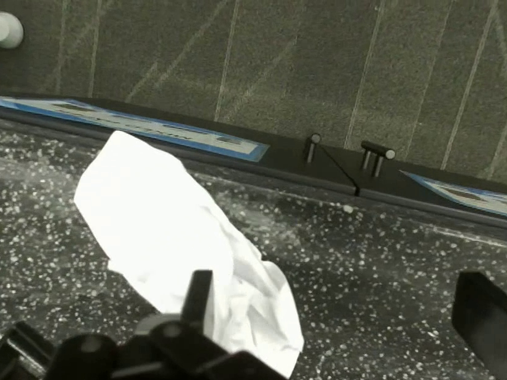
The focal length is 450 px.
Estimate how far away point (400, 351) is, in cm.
23.3
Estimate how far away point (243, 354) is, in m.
0.097
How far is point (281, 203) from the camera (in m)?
0.220
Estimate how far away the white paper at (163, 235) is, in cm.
21.9
